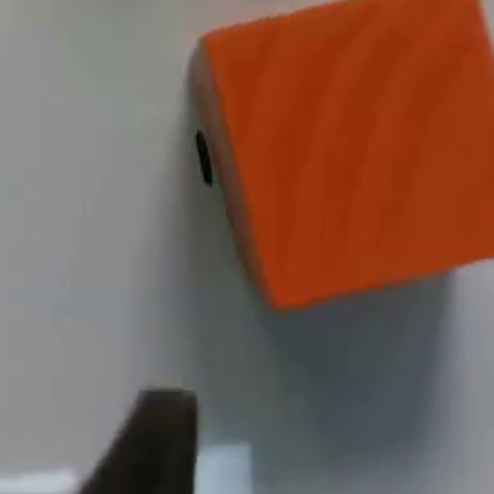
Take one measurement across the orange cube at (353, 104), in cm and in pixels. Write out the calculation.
Actual size ≈ 4.9 cm
Edges: (328, 4), (397, 282)
Size in the image = sqrt((397 - 328)^2 + (282 - 4)^2) = 286 px
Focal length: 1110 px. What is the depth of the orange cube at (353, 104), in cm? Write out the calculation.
Distance = focal length * actual size / size in the image = 1110 * 4.9 / 286 = 19.0 cm
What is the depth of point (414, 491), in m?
0.246
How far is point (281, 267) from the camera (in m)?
0.186
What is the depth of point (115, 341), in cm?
23.9
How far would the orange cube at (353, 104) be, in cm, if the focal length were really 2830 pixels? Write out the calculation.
Distance = focal length * actual size / size in the image = 2830 * 4.9 / 286 = 48.5 cm
